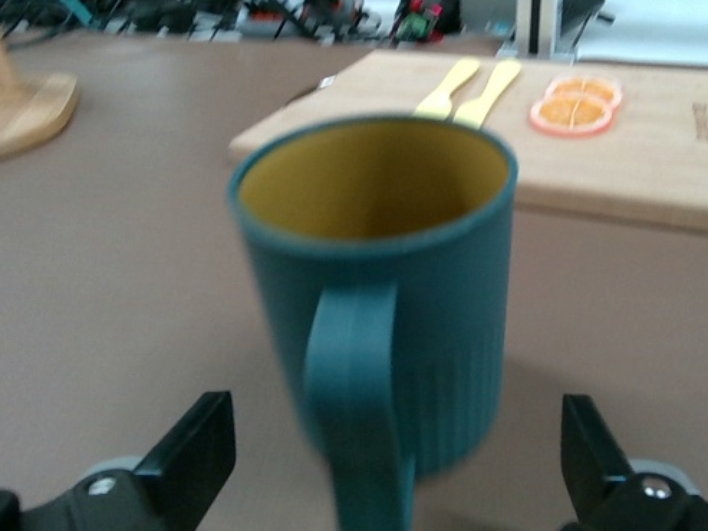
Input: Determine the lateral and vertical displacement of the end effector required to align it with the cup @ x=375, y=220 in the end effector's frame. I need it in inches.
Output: The gripper should go 0.4 in left and 2.3 in up.
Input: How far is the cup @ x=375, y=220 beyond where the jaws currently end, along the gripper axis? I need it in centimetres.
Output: Something like 4.1 cm.
